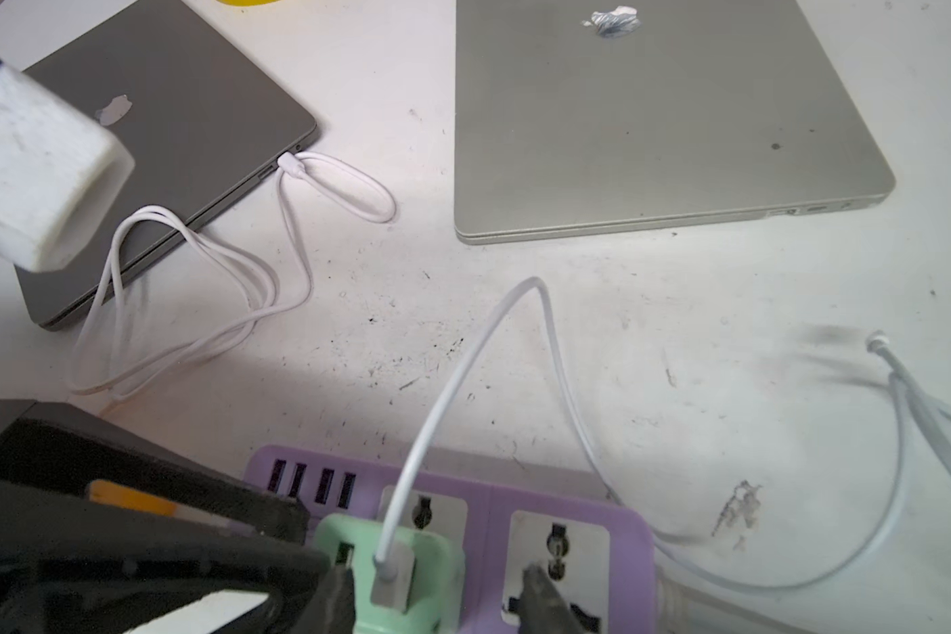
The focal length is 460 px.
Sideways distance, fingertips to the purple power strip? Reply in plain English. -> Measured sideways from the fingers, the position of the purple power strip is 0.052 metres left.
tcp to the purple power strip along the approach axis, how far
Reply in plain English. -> Depth-wise, along the approach, the purple power strip lies in front of the fingers by 0.079 metres.
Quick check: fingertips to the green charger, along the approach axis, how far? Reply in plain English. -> The forward offset of the green charger from the gripper's fingertips along the approach axis is 0.027 metres.
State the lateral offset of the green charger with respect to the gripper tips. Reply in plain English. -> The TCP must translate sideways to align with the green charger, by 0.024 metres left.
